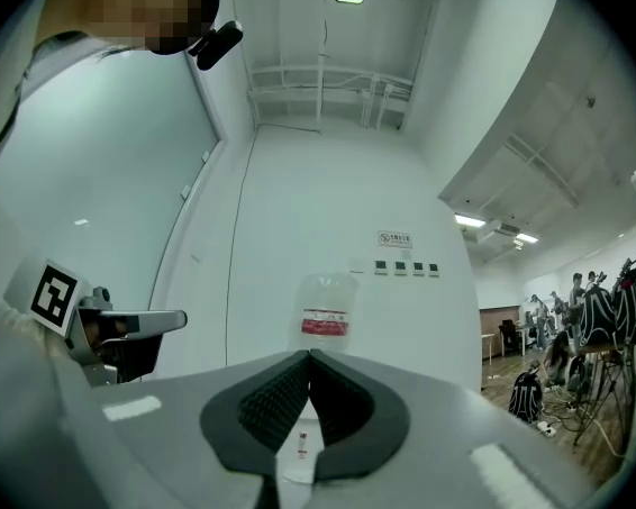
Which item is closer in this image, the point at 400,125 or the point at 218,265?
the point at 218,265

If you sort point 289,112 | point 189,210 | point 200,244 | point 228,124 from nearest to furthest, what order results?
point 189,210 < point 200,244 < point 228,124 < point 289,112

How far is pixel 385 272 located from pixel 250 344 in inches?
36.06

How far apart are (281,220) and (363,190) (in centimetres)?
70.1

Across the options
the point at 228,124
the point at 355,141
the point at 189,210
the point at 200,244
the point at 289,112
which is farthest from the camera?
the point at 289,112

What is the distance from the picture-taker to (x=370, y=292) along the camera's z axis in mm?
986

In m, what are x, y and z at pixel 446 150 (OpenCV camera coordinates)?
(1.146, -0.939, 1.196)

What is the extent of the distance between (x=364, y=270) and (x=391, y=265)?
0.629ft

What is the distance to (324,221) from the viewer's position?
1158 millimetres

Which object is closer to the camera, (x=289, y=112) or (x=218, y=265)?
(x=218, y=265)

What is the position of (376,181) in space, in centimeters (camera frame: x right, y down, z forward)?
(50.8, -63.0, 137.7)

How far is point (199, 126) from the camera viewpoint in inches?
33.33

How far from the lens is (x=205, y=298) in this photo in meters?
0.89

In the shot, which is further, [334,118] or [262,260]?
[334,118]

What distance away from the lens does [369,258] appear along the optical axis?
3.514ft

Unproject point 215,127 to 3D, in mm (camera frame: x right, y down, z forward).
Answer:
(-765, -984, 1007)

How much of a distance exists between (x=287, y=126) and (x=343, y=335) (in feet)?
7.02

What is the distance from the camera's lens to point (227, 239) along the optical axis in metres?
1.05

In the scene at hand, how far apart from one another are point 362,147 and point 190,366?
2286 mm

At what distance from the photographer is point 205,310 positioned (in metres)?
0.86

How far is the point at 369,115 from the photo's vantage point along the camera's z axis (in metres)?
1.72

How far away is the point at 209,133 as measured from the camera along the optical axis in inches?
38.46

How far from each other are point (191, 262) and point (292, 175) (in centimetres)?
99.9
